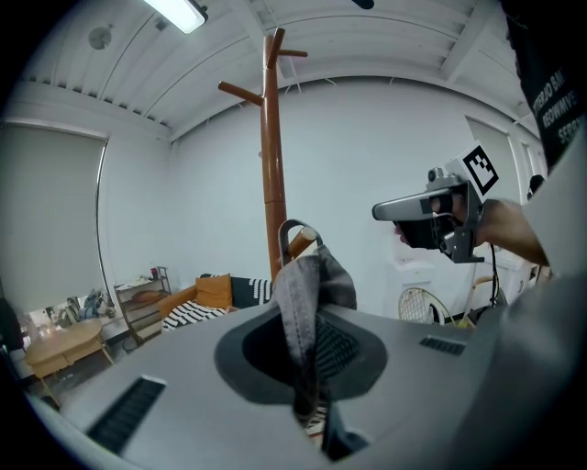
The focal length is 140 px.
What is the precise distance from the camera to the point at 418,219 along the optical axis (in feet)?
0.46

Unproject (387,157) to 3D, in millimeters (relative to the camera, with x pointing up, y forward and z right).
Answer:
(686, 990, 816)

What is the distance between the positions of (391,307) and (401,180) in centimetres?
114.0

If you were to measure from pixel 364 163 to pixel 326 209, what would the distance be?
535mm

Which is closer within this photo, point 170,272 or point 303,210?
point 303,210

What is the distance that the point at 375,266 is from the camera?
3.520 ft

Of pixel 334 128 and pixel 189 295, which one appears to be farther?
pixel 189 295

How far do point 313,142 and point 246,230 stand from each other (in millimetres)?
1074

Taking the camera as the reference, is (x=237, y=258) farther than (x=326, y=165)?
Yes

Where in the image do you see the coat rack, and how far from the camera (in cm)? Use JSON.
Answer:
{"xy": [271, 157], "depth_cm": 19.5}

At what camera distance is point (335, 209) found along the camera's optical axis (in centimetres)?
113.7

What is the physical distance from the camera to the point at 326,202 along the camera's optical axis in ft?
3.78

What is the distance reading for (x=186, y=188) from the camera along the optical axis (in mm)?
1562

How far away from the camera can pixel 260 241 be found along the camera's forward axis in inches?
52.23

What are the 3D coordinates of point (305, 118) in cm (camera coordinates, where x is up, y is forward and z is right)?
(116.0, 113.8, 11.1)

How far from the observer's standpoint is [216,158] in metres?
1.41

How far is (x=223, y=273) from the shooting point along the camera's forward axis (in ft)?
4.82

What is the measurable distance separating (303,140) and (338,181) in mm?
526

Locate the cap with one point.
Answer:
(309, 289)
